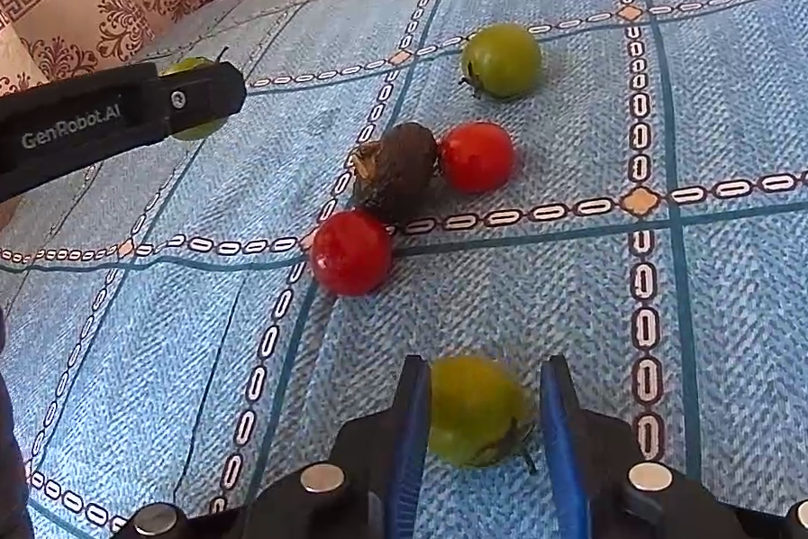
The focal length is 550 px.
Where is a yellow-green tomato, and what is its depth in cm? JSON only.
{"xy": [478, 403], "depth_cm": 12.1}
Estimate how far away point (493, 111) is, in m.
0.235
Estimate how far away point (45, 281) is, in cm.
26.3
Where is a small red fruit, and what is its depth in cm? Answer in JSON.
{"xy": [478, 155], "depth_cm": 19.4}
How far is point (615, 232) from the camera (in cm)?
17.3
